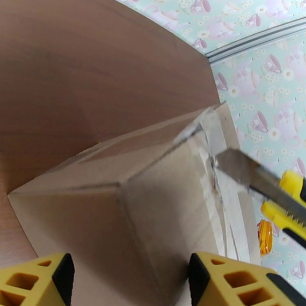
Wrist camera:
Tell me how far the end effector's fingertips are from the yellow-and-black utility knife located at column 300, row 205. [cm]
~8.6cm
